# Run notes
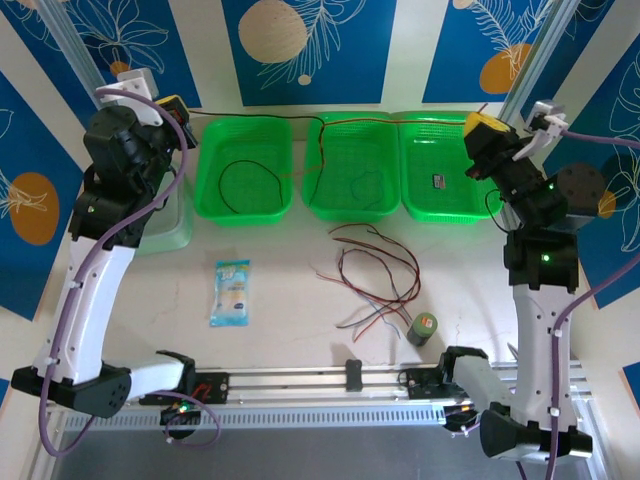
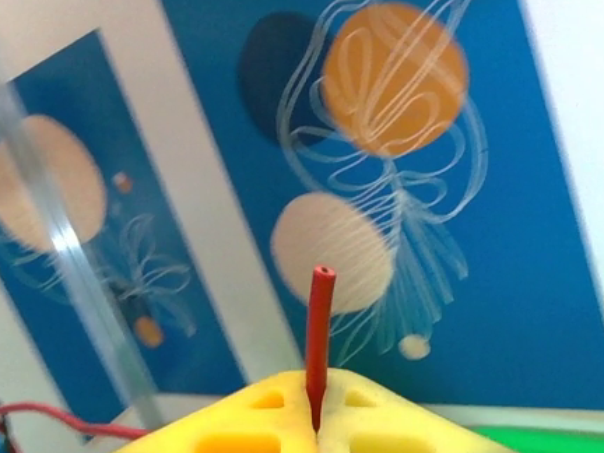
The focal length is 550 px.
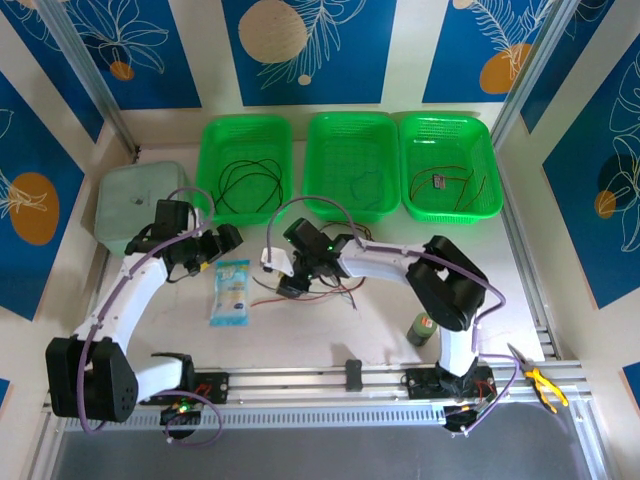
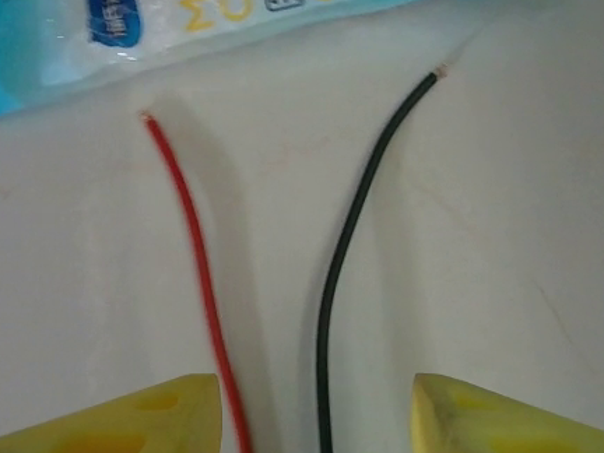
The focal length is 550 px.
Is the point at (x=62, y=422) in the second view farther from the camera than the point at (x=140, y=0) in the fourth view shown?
yep

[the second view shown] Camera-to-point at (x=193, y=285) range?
0.874 metres

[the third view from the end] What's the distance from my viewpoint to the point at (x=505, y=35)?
0.502 metres

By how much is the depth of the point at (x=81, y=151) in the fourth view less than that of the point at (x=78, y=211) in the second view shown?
0.797 metres

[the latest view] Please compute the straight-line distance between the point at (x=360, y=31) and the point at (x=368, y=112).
0.024 metres

